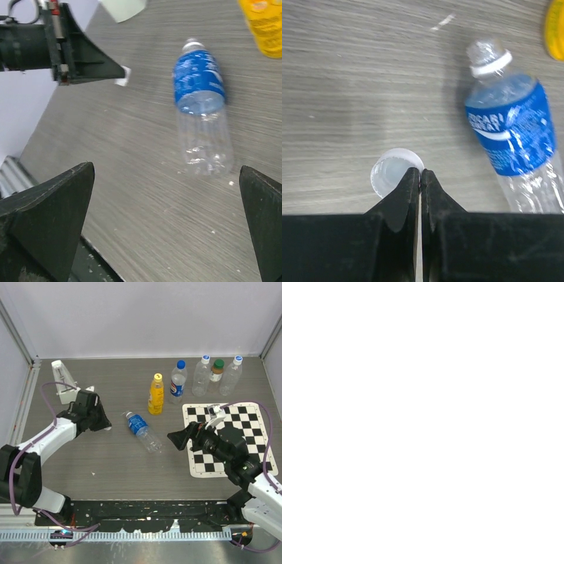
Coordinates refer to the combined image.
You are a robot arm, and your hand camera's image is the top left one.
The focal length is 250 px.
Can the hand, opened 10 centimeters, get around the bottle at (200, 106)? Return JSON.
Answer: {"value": true}
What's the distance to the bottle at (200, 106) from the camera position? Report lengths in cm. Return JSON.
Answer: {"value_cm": 31.5}
